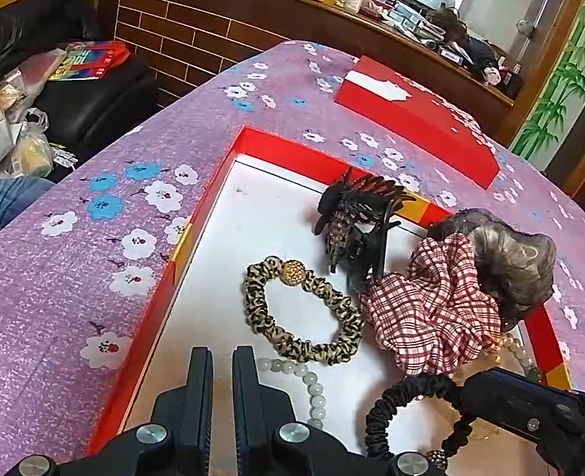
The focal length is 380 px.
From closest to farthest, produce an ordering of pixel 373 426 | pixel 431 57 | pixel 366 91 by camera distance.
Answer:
pixel 373 426 < pixel 366 91 < pixel 431 57

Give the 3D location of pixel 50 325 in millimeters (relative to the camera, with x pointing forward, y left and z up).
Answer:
(131, 99, -36)

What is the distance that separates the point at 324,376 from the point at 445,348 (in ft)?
0.208

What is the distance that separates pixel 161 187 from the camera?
0.218 meters

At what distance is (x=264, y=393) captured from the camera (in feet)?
0.307

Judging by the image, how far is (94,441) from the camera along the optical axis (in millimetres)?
92

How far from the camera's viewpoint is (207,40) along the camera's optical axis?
85.9cm

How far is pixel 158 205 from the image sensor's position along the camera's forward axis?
207 mm

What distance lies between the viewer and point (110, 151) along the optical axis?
23.6cm

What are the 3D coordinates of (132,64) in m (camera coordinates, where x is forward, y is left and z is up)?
(0.838, 0.390, 0.454)

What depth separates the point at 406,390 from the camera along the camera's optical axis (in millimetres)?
155

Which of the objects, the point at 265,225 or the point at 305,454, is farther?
the point at 265,225

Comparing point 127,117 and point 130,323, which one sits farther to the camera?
point 127,117

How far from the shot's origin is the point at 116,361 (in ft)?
0.441

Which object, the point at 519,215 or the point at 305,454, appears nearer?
the point at 305,454

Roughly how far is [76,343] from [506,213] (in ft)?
1.577

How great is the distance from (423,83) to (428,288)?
29.35 inches

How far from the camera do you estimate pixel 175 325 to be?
155 millimetres

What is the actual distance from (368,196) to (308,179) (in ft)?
0.211

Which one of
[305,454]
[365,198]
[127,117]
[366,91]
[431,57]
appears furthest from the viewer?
[127,117]

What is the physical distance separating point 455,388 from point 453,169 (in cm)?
36.5

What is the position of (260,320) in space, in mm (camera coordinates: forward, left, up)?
(168, 14, -37)

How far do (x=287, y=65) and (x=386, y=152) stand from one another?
0.200 m
